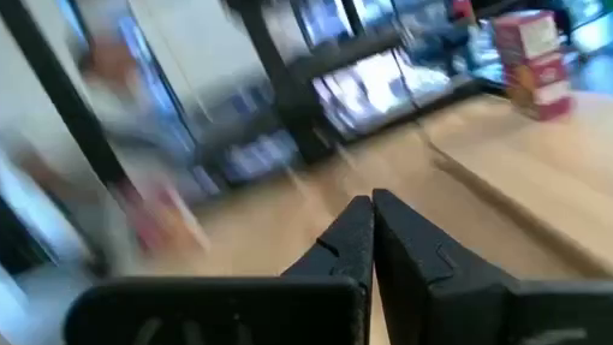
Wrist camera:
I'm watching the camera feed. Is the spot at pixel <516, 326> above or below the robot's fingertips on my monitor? below
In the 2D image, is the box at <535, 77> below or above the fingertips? above
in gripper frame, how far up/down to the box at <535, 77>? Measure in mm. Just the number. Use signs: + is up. -36
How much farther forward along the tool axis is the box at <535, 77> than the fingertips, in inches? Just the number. 13.8
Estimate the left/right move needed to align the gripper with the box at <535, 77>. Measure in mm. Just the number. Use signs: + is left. -220
